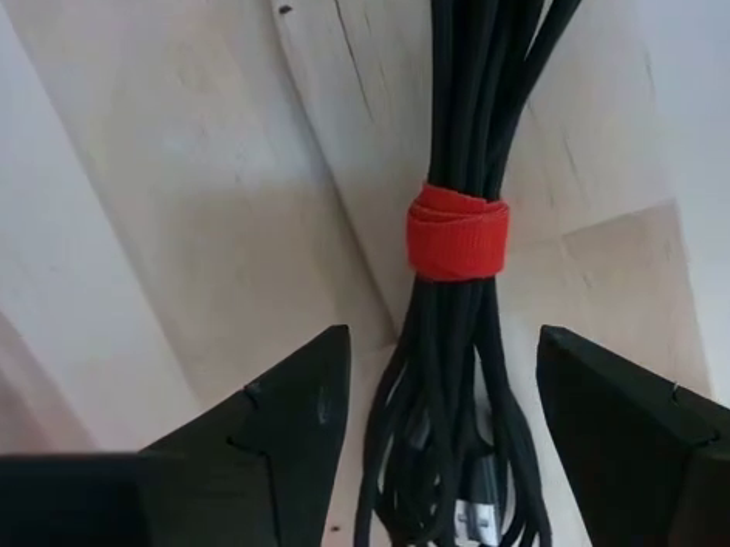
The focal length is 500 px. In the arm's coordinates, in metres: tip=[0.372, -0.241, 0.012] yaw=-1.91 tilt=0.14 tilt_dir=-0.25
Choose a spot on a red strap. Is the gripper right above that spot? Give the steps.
Red strap: pixel (458, 223)
Where the gripper would land: (454, 348)
Offset right in the picture ≈ 0.000 m
Offset up in the picture ≈ 0.028 m
Picture right, in the arm's axes = (cos(yaw), sin(yaw)) = (cos(-1.91), sin(-1.91)) = (-0.333, -0.943)
Picture up, in the arm's axes = (-sin(yaw), cos(yaw)) = (0.943, -0.333)
Move = offset right * picture right + offset up * picture up = 0.000 * (-0.333, -0.943) + 0.028 * (0.943, -0.333) = (0.026, -0.009) m
Target = tip + move = (0.372, -0.241) + (0.026, -0.009) = (0.398, -0.250) m
Distance to move = sqrt(0.026^2 + (-0.009)^2) = 0.028 m
Lined up (within 0.02 m)? 0.028 >= 0.02, so no
